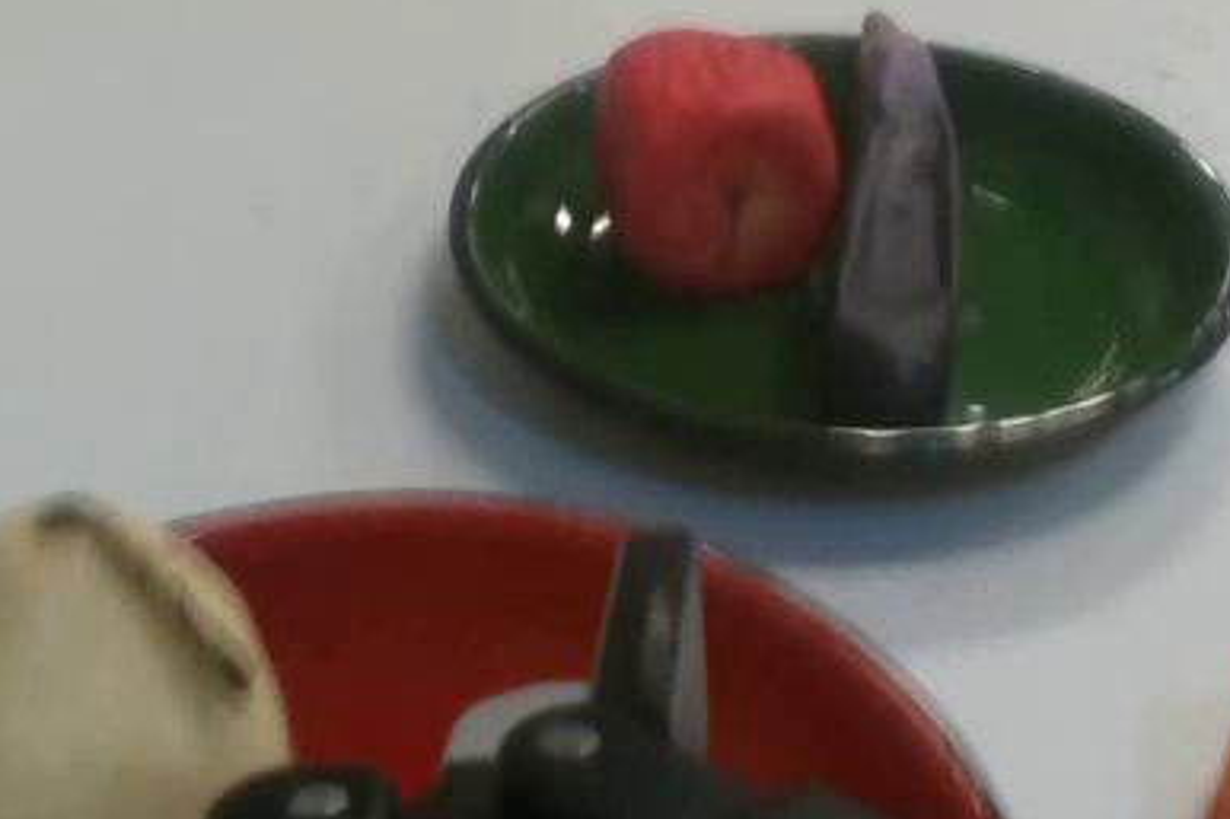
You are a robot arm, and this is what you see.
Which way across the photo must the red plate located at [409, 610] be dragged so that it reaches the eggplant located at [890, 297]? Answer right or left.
Right.
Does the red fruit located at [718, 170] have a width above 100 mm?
No.
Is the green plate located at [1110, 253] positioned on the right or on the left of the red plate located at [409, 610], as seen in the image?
Right.
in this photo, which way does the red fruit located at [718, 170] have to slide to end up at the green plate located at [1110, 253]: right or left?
Right.
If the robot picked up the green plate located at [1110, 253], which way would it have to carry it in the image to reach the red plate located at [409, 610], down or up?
Down.
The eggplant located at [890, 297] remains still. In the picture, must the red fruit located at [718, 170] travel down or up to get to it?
Down.
